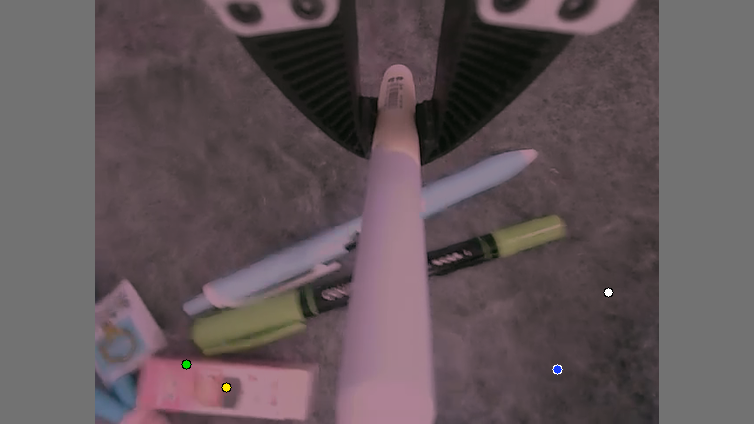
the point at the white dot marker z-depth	6 inches
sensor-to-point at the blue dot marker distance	6 inches
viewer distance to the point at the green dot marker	6 inches
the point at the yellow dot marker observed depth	6 inches
